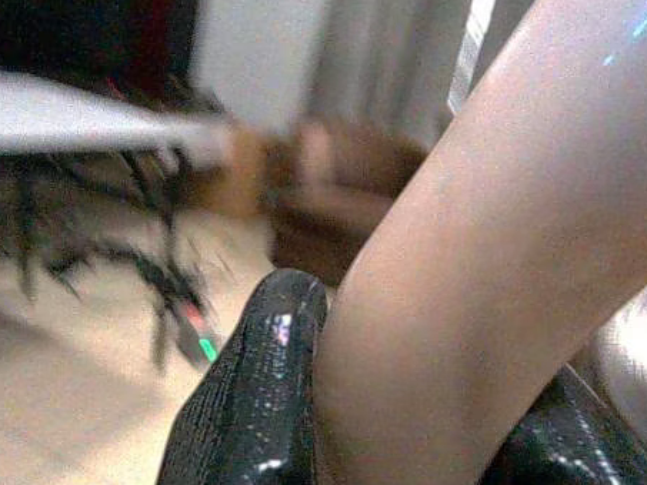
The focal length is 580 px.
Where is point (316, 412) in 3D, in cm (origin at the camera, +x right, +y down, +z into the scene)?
(-0.1, 2.0, 6.6)

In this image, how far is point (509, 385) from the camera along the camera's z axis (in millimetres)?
58

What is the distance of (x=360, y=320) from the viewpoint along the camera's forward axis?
0.062 m

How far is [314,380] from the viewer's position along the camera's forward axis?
67 millimetres

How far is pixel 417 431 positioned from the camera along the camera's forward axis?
0.061 meters

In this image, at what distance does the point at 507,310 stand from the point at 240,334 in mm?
33

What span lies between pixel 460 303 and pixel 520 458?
17mm

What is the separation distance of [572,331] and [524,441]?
0.012 meters

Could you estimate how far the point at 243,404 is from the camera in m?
0.058

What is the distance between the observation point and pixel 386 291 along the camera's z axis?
2.39 inches

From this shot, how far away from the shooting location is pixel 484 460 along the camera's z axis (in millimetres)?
61

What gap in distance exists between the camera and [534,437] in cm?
5.7

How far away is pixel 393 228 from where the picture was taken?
6.3cm

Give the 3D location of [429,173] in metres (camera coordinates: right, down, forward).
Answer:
(0.011, -0.007, 0.062)

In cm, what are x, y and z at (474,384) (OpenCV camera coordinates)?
(1.5, 1.4, 5.8)
